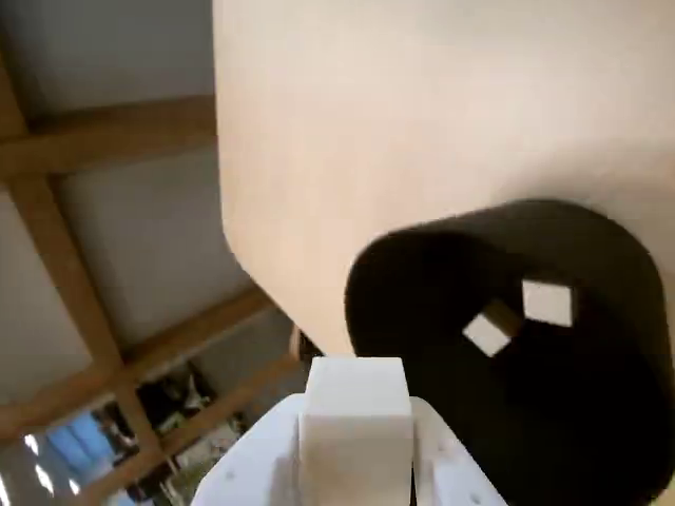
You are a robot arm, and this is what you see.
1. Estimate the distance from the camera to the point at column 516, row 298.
22.7 centimetres.
